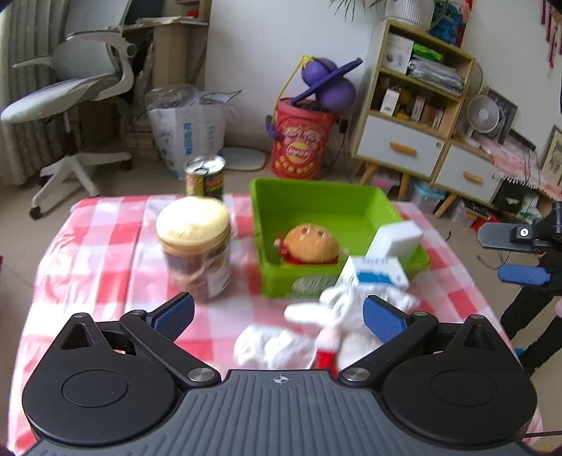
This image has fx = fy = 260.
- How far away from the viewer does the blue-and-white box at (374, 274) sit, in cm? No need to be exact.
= 26
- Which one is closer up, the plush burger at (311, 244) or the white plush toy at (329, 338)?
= white plush toy
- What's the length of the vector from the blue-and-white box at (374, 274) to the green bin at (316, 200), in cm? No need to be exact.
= 25
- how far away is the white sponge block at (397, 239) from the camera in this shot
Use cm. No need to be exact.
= 32
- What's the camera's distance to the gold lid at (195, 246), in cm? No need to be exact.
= 25
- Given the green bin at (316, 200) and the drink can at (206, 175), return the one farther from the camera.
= green bin
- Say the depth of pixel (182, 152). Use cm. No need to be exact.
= 103
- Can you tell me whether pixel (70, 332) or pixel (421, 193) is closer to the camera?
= pixel (70, 332)
